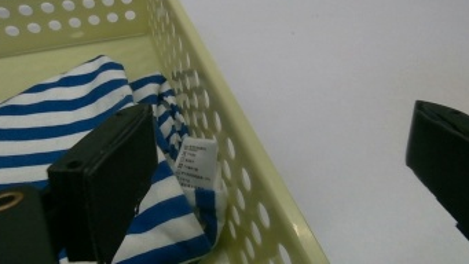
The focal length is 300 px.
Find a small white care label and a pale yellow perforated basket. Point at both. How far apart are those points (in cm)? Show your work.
Small white care label: pixel (194, 164), depth ≈ 14.4 cm
Pale yellow perforated basket: pixel (29, 35), depth ≈ 24.2 cm
Gap across the image ≈ 17.5 cm
Depth gap = 24.2 - 14.4 = 9.8 cm
Total distance = √(gap across the image² + depth gap²) = √(17.5² + 9.8²) = 20.1 cm
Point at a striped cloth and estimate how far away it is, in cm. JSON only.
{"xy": [17, 134], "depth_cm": 16.5}
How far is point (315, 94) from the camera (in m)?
0.248
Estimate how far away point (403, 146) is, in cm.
21.7
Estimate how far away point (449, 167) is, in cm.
7.4
